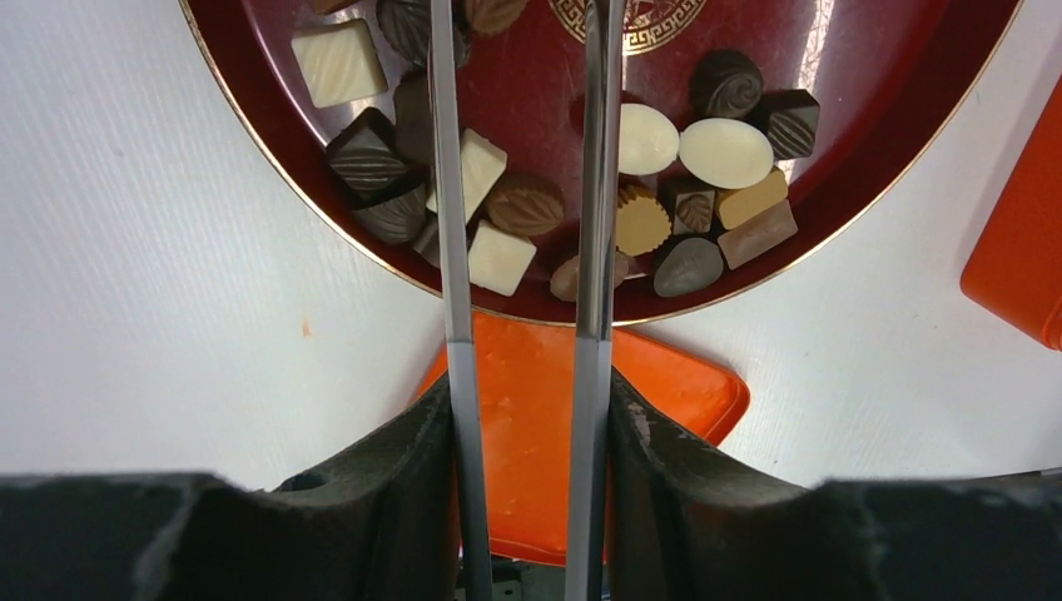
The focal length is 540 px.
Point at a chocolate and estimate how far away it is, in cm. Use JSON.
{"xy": [728, 78], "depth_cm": 21.1}
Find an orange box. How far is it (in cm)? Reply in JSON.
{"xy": [1012, 276], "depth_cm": 28.3}
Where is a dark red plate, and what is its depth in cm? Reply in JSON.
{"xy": [887, 59], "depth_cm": 23.4}
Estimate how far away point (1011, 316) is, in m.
0.29
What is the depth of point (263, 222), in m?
0.23
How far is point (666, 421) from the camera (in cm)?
10.1
